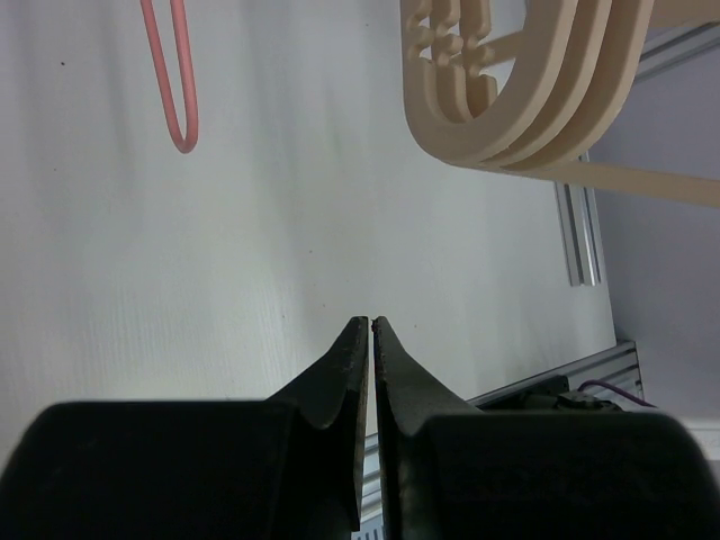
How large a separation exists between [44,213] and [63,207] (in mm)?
15

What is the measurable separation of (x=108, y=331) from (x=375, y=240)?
0.30 m

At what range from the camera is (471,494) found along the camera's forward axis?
30 mm

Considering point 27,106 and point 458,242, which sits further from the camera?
point 458,242

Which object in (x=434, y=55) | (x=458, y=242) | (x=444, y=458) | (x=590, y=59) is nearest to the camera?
(x=444, y=458)

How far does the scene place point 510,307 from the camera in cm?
64.4

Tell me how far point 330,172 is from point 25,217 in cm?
29.3

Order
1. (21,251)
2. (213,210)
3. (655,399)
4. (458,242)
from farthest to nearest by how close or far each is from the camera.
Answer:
(655,399), (458,242), (213,210), (21,251)

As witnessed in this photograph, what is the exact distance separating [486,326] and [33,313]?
1.693 feet

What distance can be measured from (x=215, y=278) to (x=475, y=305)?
13.76 inches

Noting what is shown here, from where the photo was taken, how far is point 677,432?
0.03 meters

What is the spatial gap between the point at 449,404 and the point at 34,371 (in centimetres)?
40.2

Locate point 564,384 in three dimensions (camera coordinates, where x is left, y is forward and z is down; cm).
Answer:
(-30.7, 67.6, 17.6)

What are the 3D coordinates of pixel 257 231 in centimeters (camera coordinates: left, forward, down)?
(11.4, 46.1, -4.1)

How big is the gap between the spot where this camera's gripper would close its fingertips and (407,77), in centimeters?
12.0

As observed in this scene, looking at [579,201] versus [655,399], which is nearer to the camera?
[579,201]

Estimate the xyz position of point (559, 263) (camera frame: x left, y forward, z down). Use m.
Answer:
(-0.315, 0.711, -0.011)

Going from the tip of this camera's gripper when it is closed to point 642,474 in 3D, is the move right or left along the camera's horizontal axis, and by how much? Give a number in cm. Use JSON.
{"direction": "right", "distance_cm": 1.9}

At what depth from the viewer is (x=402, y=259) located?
1.813 ft

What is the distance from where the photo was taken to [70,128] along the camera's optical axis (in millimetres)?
383

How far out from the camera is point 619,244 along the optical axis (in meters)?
0.81

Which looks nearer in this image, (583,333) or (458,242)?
(458,242)

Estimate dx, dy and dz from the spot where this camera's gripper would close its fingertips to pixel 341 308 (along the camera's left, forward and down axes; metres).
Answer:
(0.029, 0.355, 0.024)

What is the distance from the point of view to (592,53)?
14.6 centimetres

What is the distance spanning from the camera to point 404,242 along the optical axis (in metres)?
0.56

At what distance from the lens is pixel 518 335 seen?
2.127 ft

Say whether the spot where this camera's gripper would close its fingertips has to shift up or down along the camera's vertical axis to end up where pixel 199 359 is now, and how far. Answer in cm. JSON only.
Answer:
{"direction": "down", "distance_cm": 6.6}
